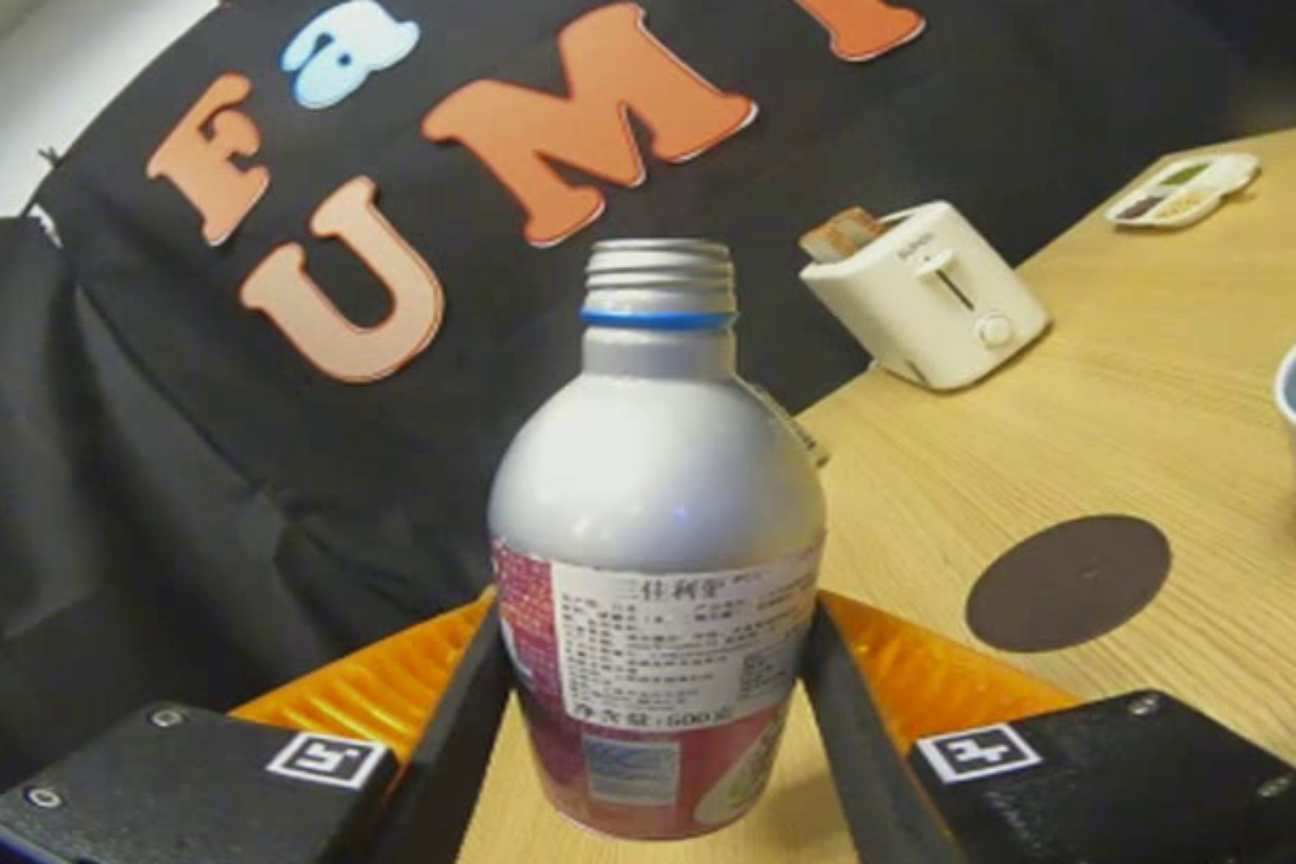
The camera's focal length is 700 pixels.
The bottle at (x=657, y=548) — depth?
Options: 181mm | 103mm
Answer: 103mm
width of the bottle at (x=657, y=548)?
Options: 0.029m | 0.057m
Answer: 0.057m
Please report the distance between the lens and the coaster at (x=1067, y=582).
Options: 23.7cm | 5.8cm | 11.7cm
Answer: 23.7cm
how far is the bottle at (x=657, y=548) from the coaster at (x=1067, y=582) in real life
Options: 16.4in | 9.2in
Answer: 9.2in
